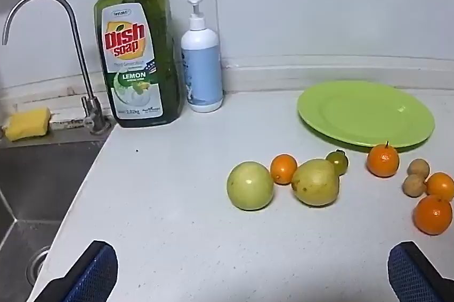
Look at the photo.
Distance of the big green fruit at x=316, y=179 from the lens? Answer in a sentence.
=> From the lens, the big green fruit at x=316, y=179 is about 322 millimeters away.
Tell me how wide the big green fruit at x=316, y=179 is. Answer in a sentence.
=> Side to side, the width of the big green fruit at x=316, y=179 is about 49 millimeters.
closer one? the green dish soap bottle / the yellow sponge
Answer in a sentence.
=> Between the green dish soap bottle and the yellow sponge, the lens is nearest to the green dish soap bottle.
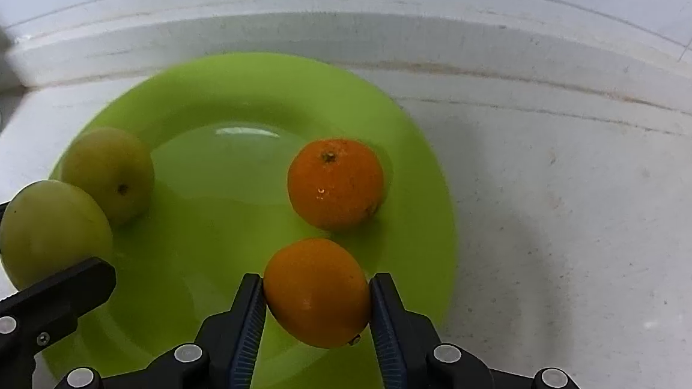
Distance of the small orange fruit at x=316, y=287 from the lens? Answer in a sentence.
=> From the lens, the small orange fruit at x=316, y=287 is about 106 millimeters away.
Tell me how wide the small orange fruit at x=316, y=287 is. Answer in a sentence.
=> Side to side, the width of the small orange fruit at x=316, y=287 is about 31 millimeters.
closer one? the yellow-green fruit at x=106, y=162 / the green plate
Answer in a sentence.
=> Between the yellow-green fruit at x=106, y=162 and the green plate, the lens is nearest to the yellow-green fruit.
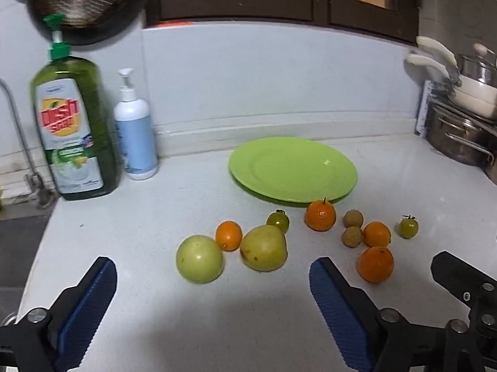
Distance of the large green fruit at x=263, y=246 from the lens? Answer in a sentence.
=> From the lens, the large green fruit at x=263, y=246 is about 264 millimeters away.
Tell me how wide the large green fruit at x=263, y=246 is. Answer in a sentence.
=> Side to side, the width of the large green fruit at x=263, y=246 is about 47 millimeters.
closer one? the green dish soap bottle / the big green fruit at x=199, y=256
Answer in a sentence.
=> Between the green dish soap bottle and the big green fruit at x=199, y=256, the lens is nearest to the big green fruit.
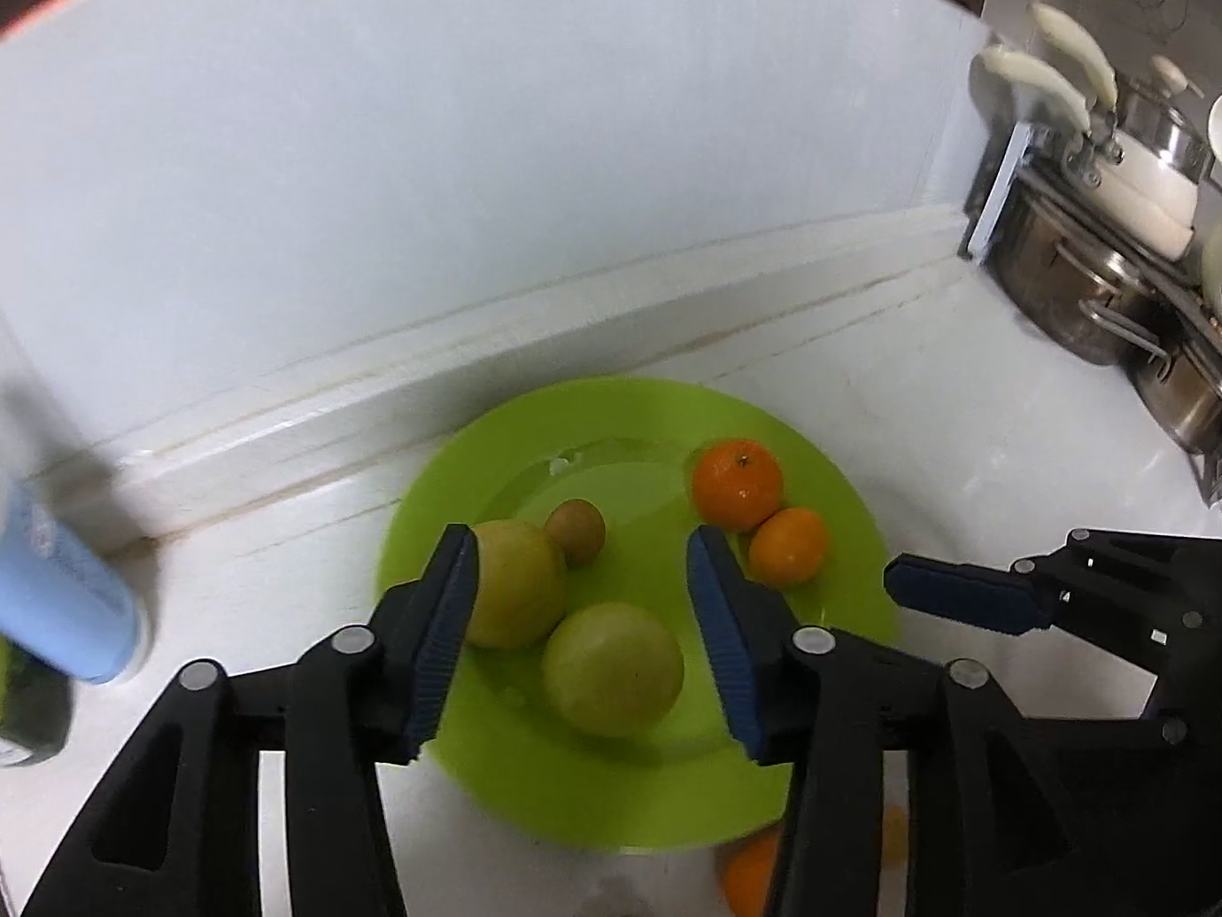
Distance of the large green fruit at x=517, y=608 from the lens? Answer in a sentence.
=> From the lens, the large green fruit at x=517, y=608 is about 177 millimeters away.
Tell me how wide the small orange at x=738, y=484 is. Answer in a sentence.
=> Side to side, the width of the small orange at x=738, y=484 is about 40 millimeters.
closer one? the green plate / the small orange at x=738, y=484
Answer in a sentence.
=> Between the green plate and the small orange at x=738, y=484, the lens is nearest to the small orange.
